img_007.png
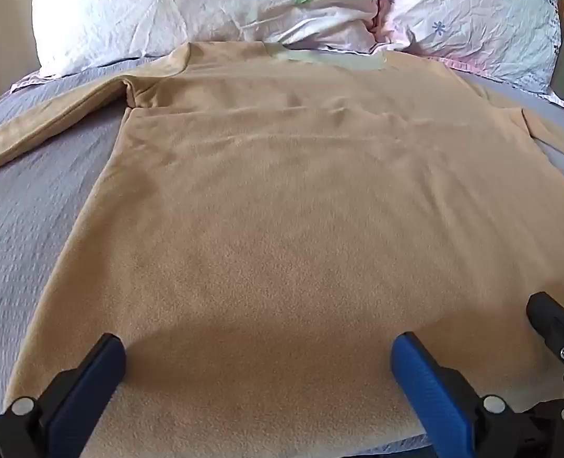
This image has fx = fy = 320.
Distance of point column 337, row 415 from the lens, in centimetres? 9.4
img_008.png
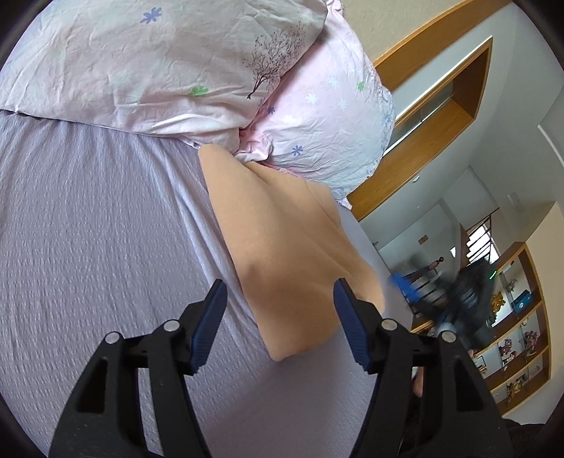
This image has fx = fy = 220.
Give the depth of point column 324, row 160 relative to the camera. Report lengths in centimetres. 43.2
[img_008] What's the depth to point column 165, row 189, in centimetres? 18.2
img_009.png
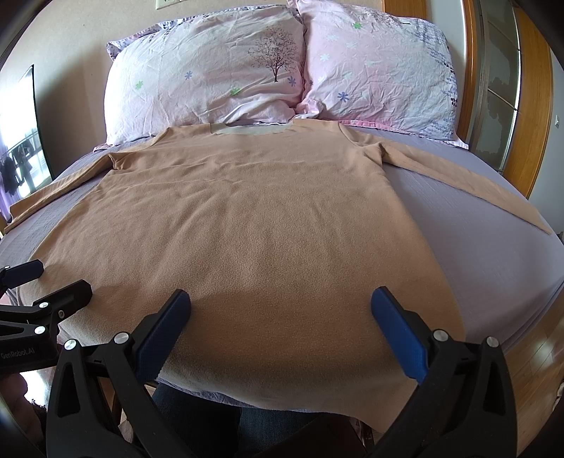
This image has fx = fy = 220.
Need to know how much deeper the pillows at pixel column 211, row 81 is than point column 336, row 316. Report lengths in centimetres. 27.9
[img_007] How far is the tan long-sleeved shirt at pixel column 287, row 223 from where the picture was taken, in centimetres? 15.4
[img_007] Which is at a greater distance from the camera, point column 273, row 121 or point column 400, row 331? point column 273, row 121
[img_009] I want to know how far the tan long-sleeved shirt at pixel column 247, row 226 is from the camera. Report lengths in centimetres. 17.3
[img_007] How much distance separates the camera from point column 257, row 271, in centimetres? 13.4
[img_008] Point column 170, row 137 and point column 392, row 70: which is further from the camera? point column 392, row 70
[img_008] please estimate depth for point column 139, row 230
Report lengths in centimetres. 13.7
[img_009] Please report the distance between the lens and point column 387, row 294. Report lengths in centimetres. 10.2
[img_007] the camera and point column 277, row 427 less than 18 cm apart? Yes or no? yes
